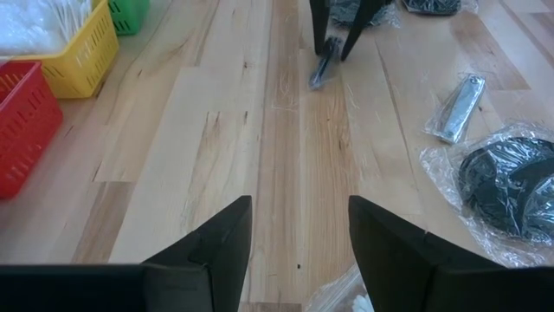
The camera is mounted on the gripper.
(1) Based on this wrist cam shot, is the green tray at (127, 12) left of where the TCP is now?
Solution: yes
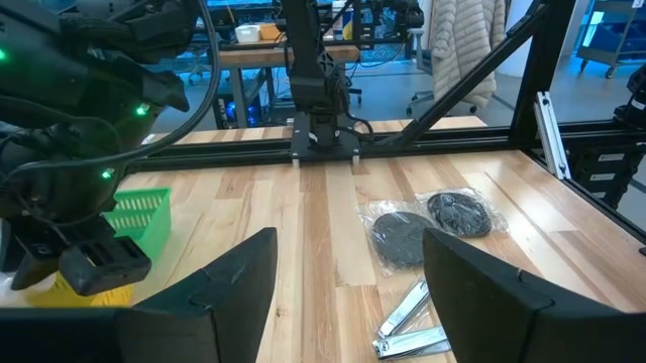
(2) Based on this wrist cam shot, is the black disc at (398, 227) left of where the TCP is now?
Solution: no
